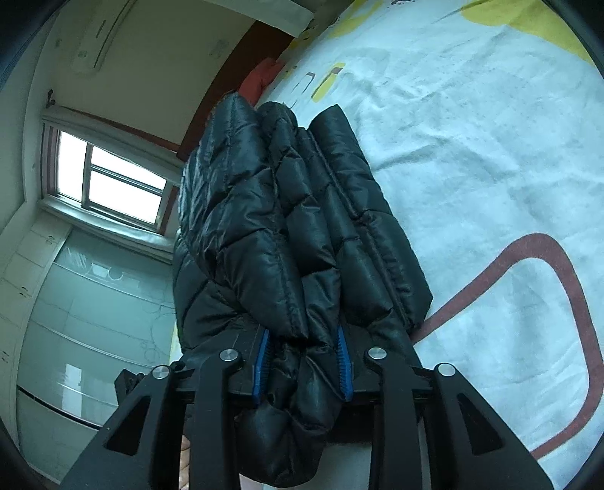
[request] Give me the range from the camera to pixel (365, 223).
a. 4.6 in
b. 2.5 in
[reply] a
[request] How far does pixel (409, 115) lie from the point of view of this shot?
a. 10.2 in
b. 34.5 in
c. 18.7 in
d. 5.5 in
[reply] d
[request] What's the z-distance of pixel (143, 261) from the camera?
a. 41.4 in
b. 86.8 in
c. 380.8 in
d. 181.8 in
[reply] b
